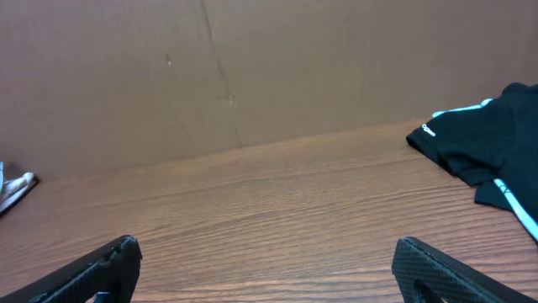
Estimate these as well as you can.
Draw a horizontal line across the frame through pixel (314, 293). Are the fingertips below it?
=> no
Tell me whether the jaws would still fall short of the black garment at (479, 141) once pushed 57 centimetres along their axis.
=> no
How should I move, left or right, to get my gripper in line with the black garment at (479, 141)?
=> right
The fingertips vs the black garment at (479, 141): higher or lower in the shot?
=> lower
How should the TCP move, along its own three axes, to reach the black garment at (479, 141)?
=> right by 30.8 centimetres; down by 8.1 centimetres; forward by 29.4 centimetres
